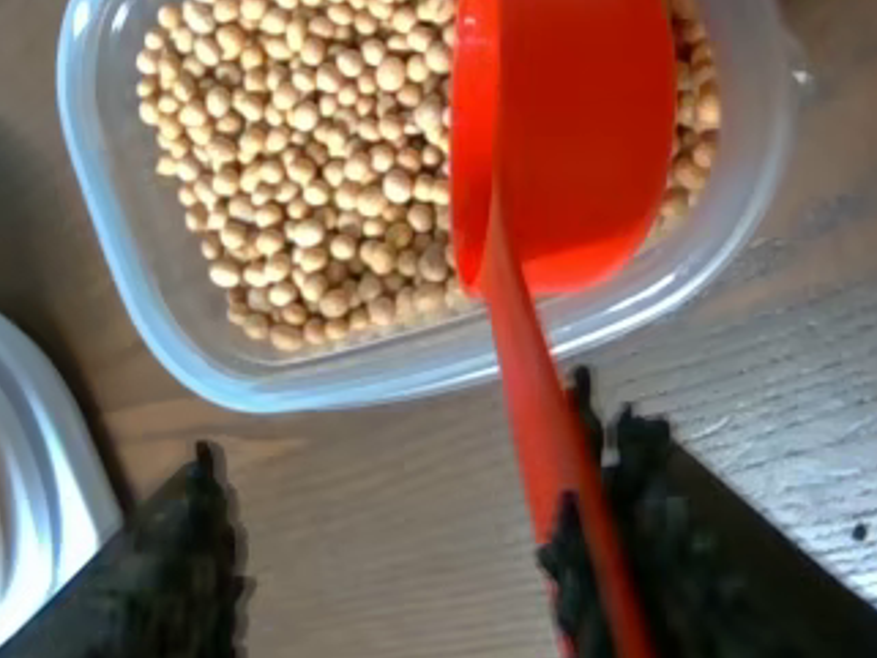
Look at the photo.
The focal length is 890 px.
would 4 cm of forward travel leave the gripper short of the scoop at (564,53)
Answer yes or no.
Yes
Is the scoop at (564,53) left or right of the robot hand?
Right
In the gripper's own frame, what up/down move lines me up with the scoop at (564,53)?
Up by 3.5 cm
